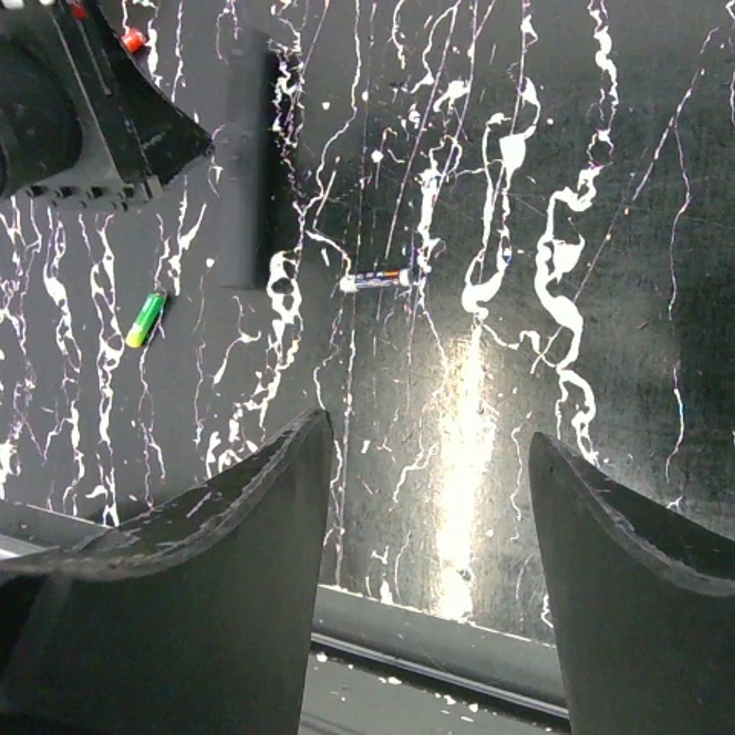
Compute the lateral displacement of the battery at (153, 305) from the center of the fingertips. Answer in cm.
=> Close to 18.8 cm to the left.
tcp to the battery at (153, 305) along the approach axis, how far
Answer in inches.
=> Close to 8.6 in.
